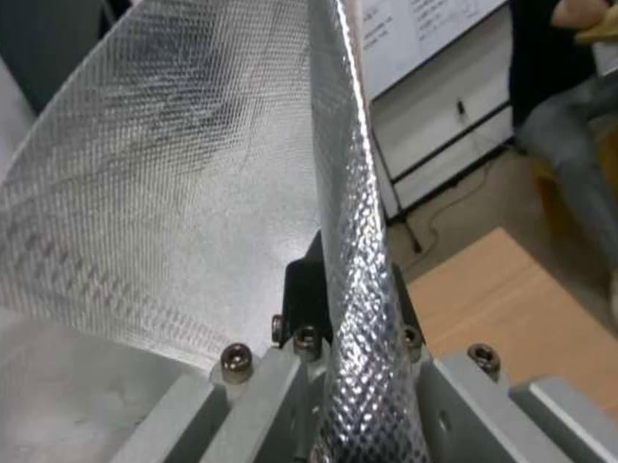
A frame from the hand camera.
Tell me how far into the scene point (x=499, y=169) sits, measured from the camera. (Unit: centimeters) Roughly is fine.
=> 258 centimeters
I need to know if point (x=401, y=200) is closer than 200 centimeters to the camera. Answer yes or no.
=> no
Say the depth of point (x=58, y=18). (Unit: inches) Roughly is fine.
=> 30 inches
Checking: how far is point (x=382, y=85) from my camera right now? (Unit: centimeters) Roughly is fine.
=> 233 centimeters
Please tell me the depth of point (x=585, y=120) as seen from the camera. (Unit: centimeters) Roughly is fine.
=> 133 centimeters
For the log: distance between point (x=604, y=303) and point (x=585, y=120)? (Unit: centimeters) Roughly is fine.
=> 53 centimeters
